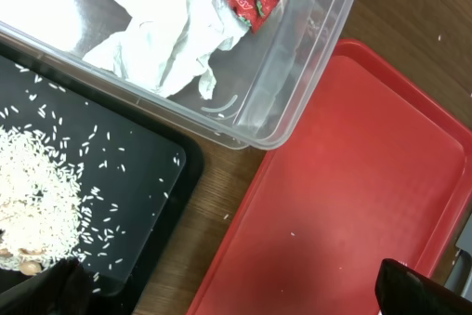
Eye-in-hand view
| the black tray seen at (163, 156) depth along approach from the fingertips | 19.4 cm |
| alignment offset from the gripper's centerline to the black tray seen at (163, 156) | left 6.7 cm, down 4.5 cm |
